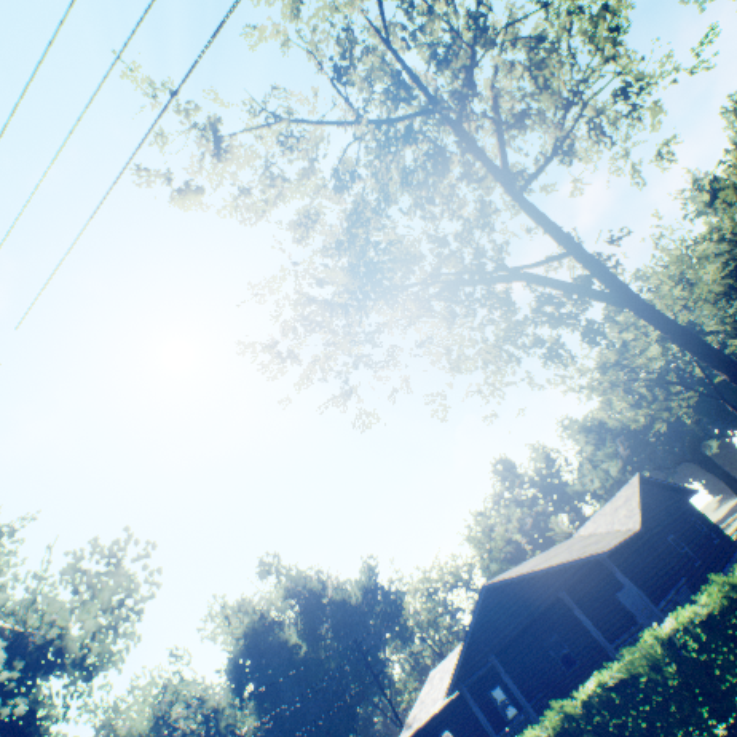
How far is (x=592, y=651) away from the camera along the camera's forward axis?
26299mm

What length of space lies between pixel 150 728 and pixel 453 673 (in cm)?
6318

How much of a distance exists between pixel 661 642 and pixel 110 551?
62.4 ft

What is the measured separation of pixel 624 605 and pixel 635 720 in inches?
567

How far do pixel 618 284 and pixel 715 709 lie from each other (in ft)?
34.8

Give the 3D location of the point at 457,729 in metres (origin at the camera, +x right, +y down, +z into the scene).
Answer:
(5.11, 20.95, 31.26)

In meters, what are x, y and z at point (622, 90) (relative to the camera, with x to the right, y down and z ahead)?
(7.02, -7.77, 13.98)

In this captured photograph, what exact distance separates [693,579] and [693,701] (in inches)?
547

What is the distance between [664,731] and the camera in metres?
12.3

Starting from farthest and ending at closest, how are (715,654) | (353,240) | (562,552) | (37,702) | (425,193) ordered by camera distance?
1. (562,552)
2. (37,702)
3. (425,193)
4. (353,240)
5. (715,654)

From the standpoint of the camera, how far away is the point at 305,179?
58.0 feet

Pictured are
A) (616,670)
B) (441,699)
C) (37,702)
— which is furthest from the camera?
(441,699)

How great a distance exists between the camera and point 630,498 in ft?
90.7

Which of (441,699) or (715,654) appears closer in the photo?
(715,654)

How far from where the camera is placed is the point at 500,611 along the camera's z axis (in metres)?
24.2

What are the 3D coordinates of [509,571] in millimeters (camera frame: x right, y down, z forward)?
(6654, 9519, 25066)

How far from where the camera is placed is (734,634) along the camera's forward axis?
37.5 feet

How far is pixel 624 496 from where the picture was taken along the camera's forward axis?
28732mm

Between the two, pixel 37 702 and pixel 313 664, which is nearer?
pixel 37 702

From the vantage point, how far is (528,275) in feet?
59.2

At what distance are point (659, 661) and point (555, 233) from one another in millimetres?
11600

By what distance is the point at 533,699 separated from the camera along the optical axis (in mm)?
27259

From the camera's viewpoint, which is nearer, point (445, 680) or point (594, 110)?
point (594, 110)
